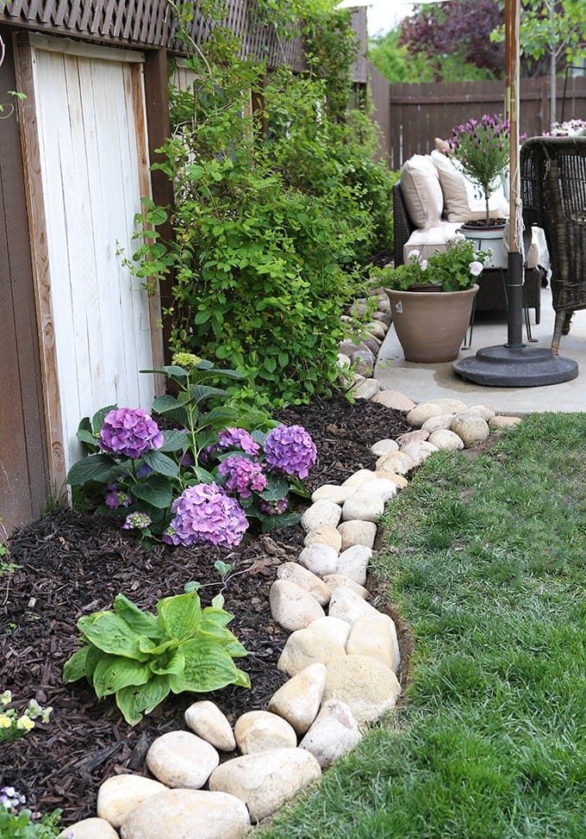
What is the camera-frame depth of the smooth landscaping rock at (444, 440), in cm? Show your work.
Edge pixels: (428, 440), (462, 440)
Real size across the line of sight ≈ 14.6 cm
Size in pixels = 462 − 428 = 34 px
Focal length ≈ 1000 px
Distance from the camera = focal length × real size ÷ size in pixels = 1000 × 14.6 ÷ 34 = 429.4 cm
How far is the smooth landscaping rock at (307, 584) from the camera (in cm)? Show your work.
Edge pixels: (279, 567), (330, 598)
Real size across the line of sight ≈ 18.6 cm
Size in pixels = √((330 − 279)² + (598 − 567)²) = 60 px
Distance from the camera = focal length × real size ÷ size in pixels = 1000 × 18.6 ÷ 60 = 310.0 cm
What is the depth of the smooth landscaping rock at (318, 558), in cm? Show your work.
Edge pixels: (302, 549), (335, 570)
Real size across the line of sight ≈ 12.8 cm
Size in pixels = √((335 − 302)² + (570 − 549)²) = 39 px
Distance from the camera = focal length × real size ÷ size in pixels = 1000 × 12.8 ÷ 39 = 328.2 cm
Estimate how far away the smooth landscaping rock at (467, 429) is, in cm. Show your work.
Edge pixels: (450, 429), (489, 429)
Real size across the line of sight ≈ 17.1 cm
Size in pixels = 489 − 450 = 39 px
Distance from the camera = focal length × real size ÷ size in pixels = 1000 × 17.1 ÷ 39 = 438.5 cm
